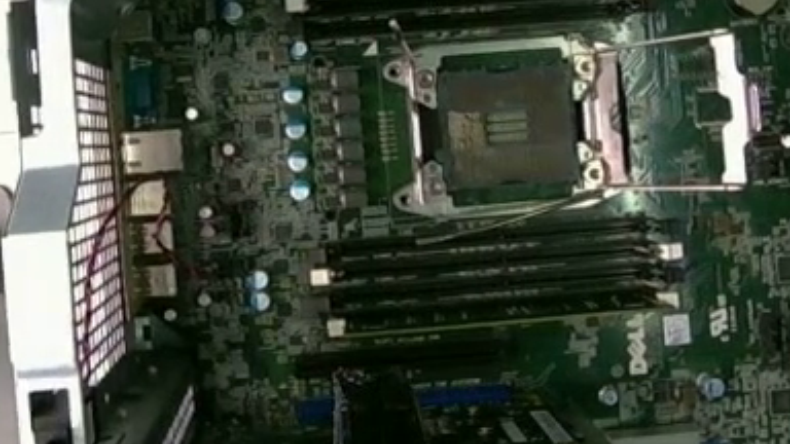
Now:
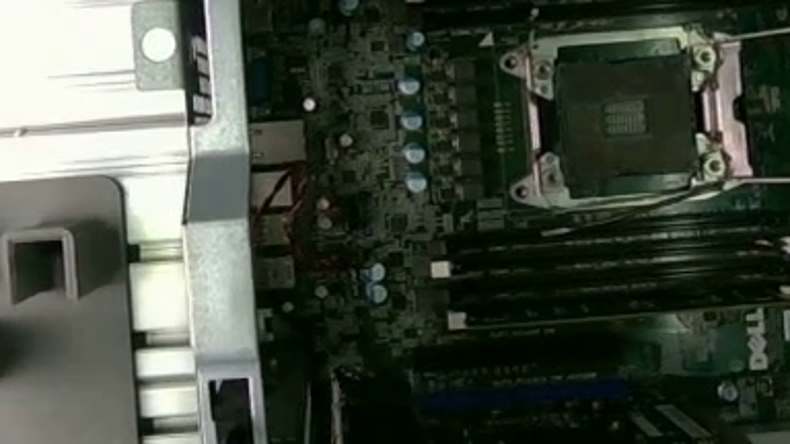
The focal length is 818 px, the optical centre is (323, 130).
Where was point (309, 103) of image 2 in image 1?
[192, 113]
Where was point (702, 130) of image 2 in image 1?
[583, 139]
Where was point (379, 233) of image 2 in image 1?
[264, 241]
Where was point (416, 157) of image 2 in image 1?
[299, 165]
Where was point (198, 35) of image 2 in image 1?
[34, 48]
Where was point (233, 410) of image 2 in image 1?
[54, 420]
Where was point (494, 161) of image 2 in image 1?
[378, 169]
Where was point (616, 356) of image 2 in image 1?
[499, 362]
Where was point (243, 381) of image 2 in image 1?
[63, 392]
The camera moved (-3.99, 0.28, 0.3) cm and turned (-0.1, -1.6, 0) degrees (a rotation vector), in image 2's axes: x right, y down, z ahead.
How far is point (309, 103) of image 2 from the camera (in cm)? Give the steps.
Same point in image 1: (192, 113)
Lens distortion: small
Without the rotation = (192, 113) rotated by (0.1, 1.6, 0) degrees = (215, 112)
Shift in x = 215 - 309 = -94 px
Pixels from centre = 215 - 323 = -108 px
Depth = (focal length × move right - pixels from centre × move ahead) / shift = (818 × (-3.99) - (-108) × 0.3) / (-94) = (-3263.82 - (-32.4)) / (-94) = -3231.42 / (-94) = 34.4 cm
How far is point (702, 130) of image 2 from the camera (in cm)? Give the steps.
Same point in image 1: (583, 139)
Lens distortion: small
Without the rotation = (583, 139) rotated by (0.1, 1.6, 0) degrees = (608, 138)
Shift in x = 608 - 702 = -94 px
Pixels from centre = 608 - 323 = 285 px
Depth = (focal length × move right - pixels from centre × move ahead) / shift = (818 × (-3.99) - 285 × 0.3) / (-94) = (-3263.82 - 85.5) / (-94) = -3349.32 / (-94) = 35.6 cm
